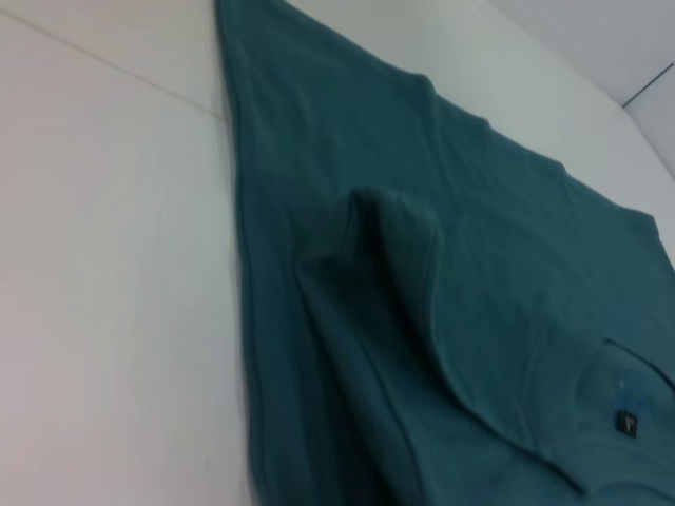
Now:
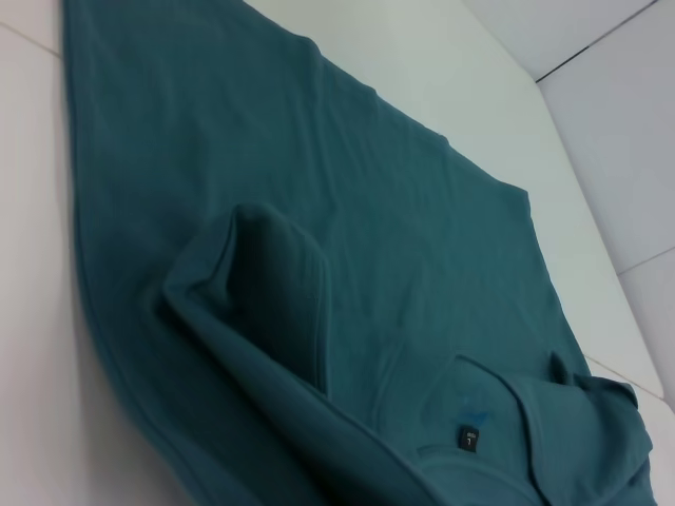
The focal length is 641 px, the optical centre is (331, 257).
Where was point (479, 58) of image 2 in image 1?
[567, 89]
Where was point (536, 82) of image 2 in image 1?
[623, 107]
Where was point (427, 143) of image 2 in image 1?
[542, 167]
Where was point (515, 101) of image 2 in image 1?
[609, 127]
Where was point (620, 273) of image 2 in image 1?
out of view
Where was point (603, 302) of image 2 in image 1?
out of view
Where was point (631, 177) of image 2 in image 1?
out of view
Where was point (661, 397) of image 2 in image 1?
out of view
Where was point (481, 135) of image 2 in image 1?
[587, 159]
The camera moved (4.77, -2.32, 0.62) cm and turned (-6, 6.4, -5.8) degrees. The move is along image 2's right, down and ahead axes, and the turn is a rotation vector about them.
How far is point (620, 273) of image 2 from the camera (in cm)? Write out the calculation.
Same point in image 1: out of view, so can't triangulate
Depth: about 92.9 cm
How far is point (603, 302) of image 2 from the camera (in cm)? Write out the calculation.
Same point in image 1: out of view, so can't triangulate
Depth: about 79.5 cm
